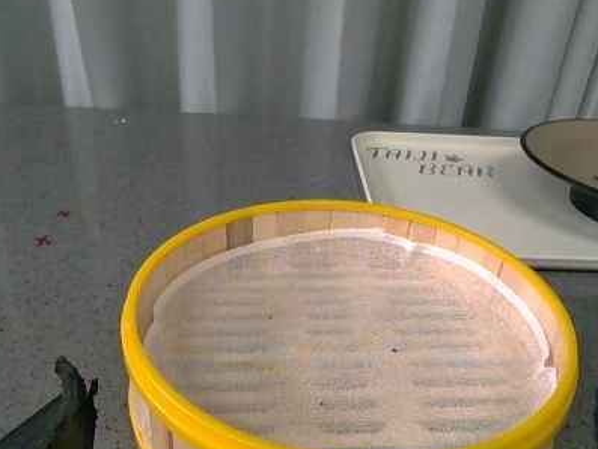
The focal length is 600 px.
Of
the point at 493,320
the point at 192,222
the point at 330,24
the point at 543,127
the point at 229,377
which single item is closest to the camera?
the point at 229,377

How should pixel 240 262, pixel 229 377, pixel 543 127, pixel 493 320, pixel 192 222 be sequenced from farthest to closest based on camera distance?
pixel 543 127
pixel 192 222
pixel 240 262
pixel 493 320
pixel 229 377

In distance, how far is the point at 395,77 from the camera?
0.775 meters

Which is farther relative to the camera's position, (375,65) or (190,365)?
(375,65)

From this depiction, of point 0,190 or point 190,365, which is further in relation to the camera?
point 0,190

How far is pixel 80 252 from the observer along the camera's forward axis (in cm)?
44.8

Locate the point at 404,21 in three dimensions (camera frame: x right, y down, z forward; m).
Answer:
(0.125, -0.240, 0.742)

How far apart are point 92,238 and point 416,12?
18.57 inches

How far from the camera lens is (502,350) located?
0.323 m

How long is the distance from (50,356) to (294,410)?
15.6cm

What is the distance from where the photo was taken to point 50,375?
1.076ft

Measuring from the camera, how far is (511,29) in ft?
2.414

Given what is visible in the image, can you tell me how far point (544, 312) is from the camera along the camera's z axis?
312 mm

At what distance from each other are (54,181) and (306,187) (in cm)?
23.5

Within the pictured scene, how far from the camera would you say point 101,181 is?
1.857 ft

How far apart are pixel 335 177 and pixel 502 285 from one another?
0.285 meters

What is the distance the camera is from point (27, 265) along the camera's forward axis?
0.427m

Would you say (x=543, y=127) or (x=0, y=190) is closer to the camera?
(x=0, y=190)

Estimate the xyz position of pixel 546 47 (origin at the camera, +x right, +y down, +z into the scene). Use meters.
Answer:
(0.285, -0.203, 0.719)

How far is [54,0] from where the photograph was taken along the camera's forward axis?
70.0cm

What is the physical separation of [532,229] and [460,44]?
0.291m

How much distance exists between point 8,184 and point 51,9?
26.6cm

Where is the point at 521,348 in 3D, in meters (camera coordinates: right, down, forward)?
(0.118, 0.066, 0.315)
